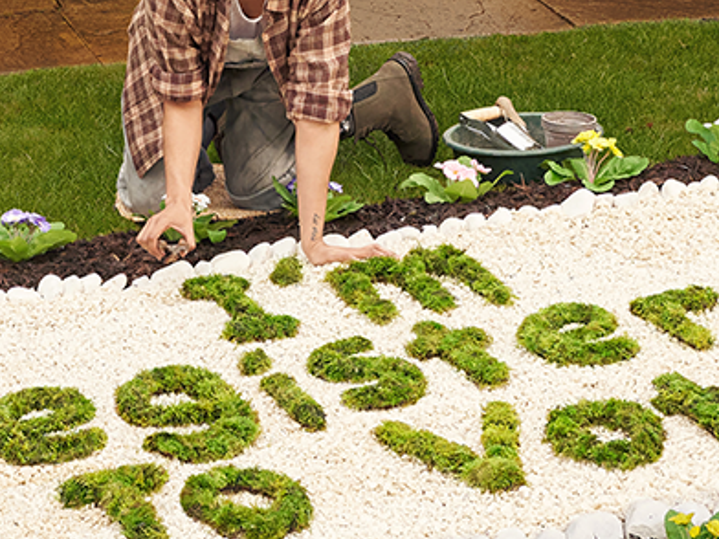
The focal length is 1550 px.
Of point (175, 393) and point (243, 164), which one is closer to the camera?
point (175, 393)

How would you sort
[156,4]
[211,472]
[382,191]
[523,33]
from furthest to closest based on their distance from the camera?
[523,33] > [382,191] > [156,4] > [211,472]

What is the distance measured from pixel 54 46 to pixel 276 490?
3459 millimetres

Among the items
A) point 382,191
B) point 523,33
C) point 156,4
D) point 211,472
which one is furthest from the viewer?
point 523,33

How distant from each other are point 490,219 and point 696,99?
140 cm

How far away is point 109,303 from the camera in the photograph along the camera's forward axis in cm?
432

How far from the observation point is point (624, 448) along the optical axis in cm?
360

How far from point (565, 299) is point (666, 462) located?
86cm

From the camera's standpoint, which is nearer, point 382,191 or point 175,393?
point 175,393

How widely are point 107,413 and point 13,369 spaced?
327mm

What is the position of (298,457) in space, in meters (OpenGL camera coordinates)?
(-0.14, -0.44, -3.62)

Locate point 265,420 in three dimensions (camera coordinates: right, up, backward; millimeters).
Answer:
(-228, -366, -3787)

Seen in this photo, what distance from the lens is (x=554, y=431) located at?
144 inches

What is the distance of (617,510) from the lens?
133 inches

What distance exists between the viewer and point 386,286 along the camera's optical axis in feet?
14.6

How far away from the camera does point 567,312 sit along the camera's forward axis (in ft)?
13.8

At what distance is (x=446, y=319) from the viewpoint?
13.9 feet

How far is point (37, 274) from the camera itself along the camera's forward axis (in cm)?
448

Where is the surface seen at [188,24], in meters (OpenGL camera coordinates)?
(-0.46, 0.66, -4.21)

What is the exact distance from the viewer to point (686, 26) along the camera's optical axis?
21.3ft

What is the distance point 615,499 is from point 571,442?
236 mm

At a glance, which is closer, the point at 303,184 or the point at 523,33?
the point at 303,184

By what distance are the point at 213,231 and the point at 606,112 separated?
1.72 m
